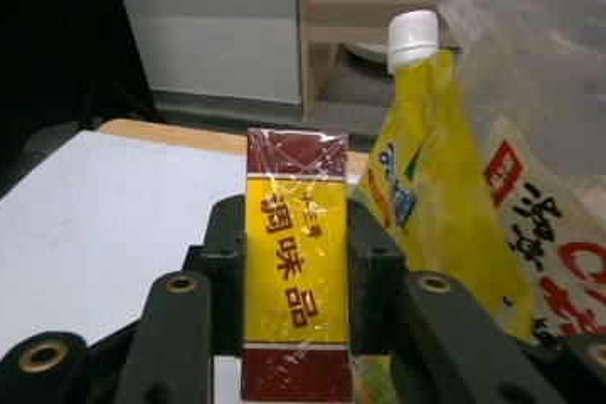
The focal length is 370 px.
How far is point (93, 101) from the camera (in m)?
1.40
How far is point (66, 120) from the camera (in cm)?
154.7
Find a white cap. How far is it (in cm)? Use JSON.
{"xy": [413, 46], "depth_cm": 14.9}
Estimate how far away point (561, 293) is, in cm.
12.6
